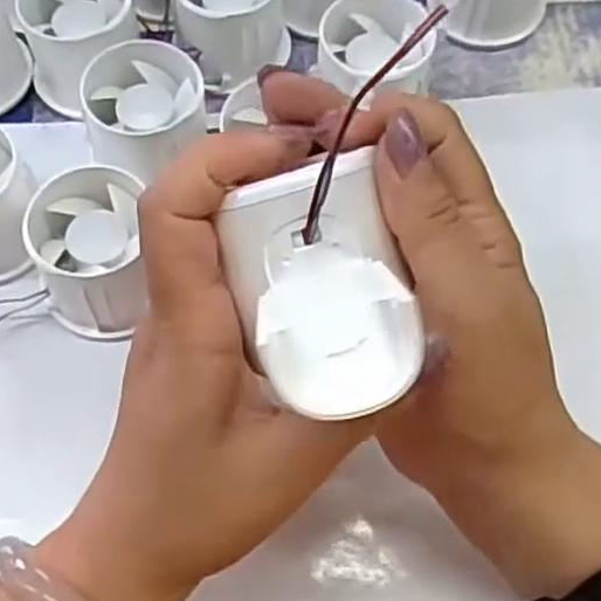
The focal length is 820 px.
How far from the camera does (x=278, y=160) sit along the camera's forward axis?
0.223 m

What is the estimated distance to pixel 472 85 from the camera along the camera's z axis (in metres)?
0.407

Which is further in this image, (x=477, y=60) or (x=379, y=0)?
(x=477, y=60)

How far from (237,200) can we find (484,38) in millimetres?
238

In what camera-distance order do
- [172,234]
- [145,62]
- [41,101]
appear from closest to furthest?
[172,234] < [145,62] < [41,101]

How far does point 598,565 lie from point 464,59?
0.262 metres

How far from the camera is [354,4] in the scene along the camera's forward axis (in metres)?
0.367

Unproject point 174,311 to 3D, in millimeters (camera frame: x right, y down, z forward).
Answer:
(-35, 3, 224)

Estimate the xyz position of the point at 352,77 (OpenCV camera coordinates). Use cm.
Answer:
(2.2, -9.5, 35.1)

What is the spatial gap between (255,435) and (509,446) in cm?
7.4

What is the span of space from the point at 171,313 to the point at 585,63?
285mm

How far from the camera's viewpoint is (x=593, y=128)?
1.271 feet

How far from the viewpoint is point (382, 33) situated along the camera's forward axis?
14.67 inches

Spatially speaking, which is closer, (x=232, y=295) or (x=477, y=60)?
(x=232, y=295)

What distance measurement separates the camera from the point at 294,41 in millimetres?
410

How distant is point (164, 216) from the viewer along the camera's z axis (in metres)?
0.219

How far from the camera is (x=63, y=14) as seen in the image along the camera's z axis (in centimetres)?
37.2

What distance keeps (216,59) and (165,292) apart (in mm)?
193

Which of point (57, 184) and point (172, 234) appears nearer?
point (172, 234)

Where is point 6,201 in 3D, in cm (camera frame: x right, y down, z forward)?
(-11.9, -4.0, 32.6)

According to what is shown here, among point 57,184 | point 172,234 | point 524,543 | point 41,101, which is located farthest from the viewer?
point 41,101

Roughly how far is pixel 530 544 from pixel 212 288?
0.122 meters

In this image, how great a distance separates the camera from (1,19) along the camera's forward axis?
0.367 m
